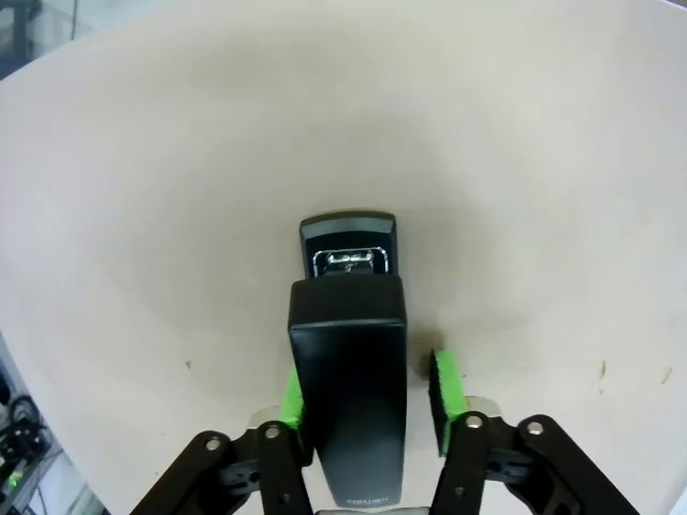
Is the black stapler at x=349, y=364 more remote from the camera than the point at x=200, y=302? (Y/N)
N
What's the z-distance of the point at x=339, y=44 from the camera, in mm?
114 millimetres
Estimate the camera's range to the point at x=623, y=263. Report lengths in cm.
13.6 centimetres
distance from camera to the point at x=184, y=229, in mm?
137 millimetres
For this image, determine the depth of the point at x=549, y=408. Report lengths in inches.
6.4 inches
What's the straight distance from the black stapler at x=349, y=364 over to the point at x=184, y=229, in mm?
86 millimetres
